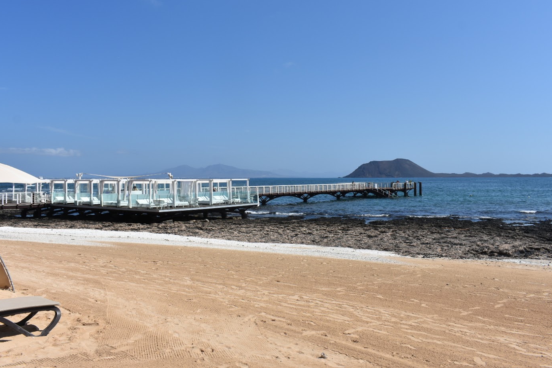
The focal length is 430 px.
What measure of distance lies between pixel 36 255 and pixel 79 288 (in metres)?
4.33

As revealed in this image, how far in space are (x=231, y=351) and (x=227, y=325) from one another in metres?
0.93

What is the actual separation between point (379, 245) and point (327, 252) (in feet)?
12.3

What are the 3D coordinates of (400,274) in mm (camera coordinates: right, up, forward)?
(2862, -2093, 9948)

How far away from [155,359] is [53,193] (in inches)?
1178

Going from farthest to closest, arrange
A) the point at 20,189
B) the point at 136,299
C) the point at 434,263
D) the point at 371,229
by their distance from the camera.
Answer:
the point at 20,189 > the point at 371,229 > the point at 434,263 > the point at 136,299

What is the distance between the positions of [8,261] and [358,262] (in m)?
8.60

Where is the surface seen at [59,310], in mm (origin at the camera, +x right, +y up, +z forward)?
(-2594, -1526, 5062)

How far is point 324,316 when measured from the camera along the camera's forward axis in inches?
246

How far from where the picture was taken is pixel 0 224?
80.1 feet

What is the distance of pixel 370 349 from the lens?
5.04 meters

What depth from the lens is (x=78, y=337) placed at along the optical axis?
193 inches

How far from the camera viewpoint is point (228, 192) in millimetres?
29065

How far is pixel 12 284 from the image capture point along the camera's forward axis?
6.07m

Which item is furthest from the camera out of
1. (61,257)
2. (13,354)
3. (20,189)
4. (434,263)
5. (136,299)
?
(20,189)

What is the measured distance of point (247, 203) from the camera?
29.8m

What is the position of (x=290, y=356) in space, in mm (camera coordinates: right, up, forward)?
(155, -1891, 4702)

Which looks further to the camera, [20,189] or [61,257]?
[20,189]

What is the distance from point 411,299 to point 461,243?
11647 mm

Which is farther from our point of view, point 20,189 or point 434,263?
point 20,189

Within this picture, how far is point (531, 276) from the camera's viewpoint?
10.3 meters

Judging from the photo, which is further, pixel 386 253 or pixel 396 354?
pixel 386 253

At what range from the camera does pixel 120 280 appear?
7944 millimetres
